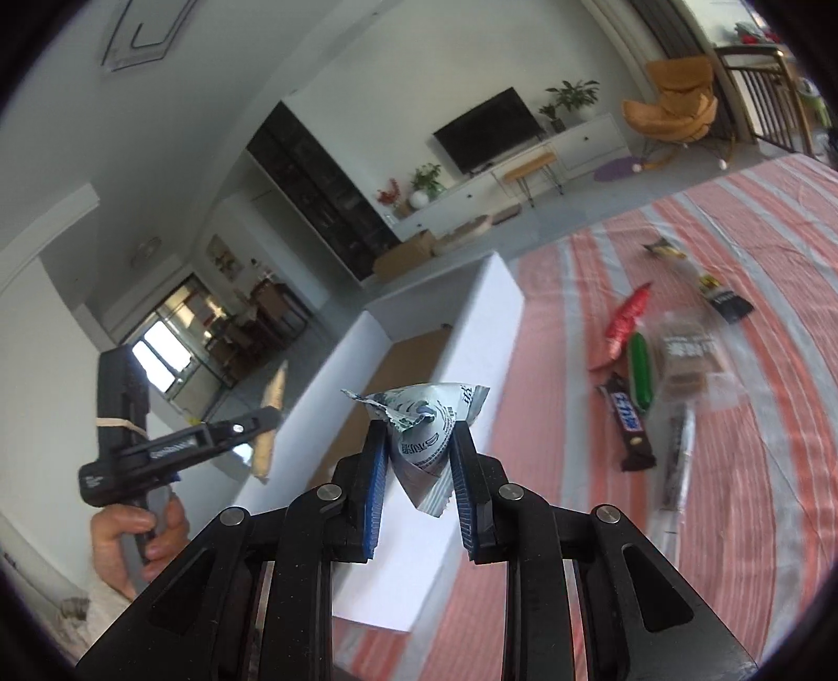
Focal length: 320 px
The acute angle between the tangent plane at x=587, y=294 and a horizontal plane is 0°.
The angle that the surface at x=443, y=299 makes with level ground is 86°.
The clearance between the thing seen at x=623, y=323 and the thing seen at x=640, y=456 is 1.2cm.
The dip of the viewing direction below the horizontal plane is 24°.
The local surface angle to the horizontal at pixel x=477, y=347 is 88°.
